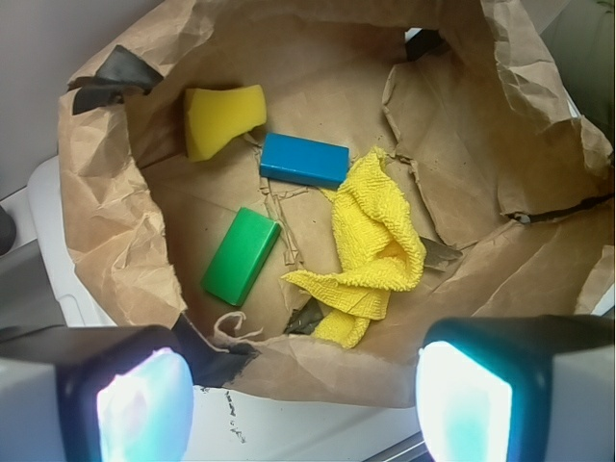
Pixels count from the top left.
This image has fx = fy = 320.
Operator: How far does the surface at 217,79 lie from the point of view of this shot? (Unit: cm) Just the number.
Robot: 21.5
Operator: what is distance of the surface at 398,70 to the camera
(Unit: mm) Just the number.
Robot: 236
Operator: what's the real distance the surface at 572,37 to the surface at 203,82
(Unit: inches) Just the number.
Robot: 18.9
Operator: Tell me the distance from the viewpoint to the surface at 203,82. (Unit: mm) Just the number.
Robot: 210
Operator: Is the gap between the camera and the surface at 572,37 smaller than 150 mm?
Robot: no
